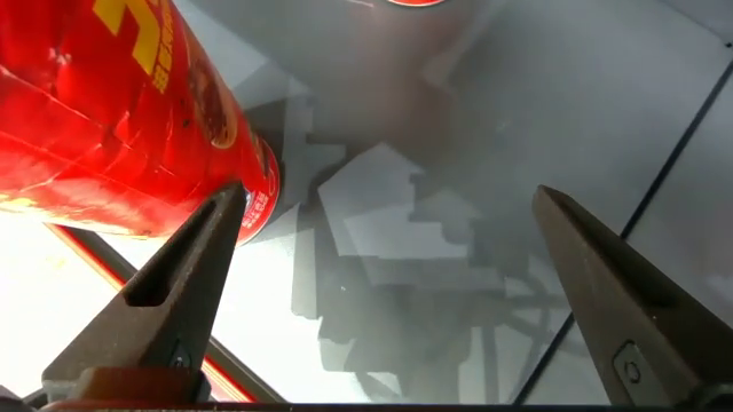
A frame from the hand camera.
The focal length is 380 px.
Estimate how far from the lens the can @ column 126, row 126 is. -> Depth: 76 mm.
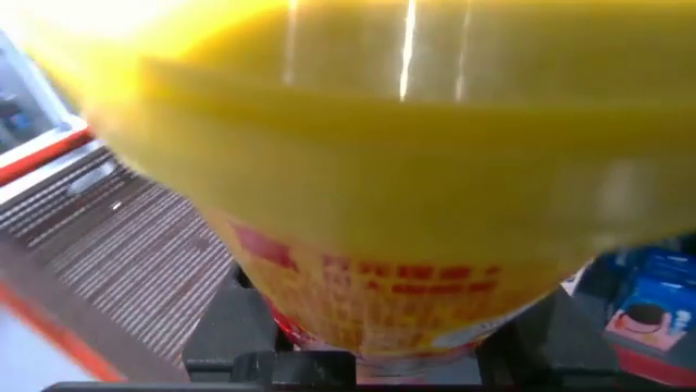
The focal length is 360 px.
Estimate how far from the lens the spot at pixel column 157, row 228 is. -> Depth: 573 mm.
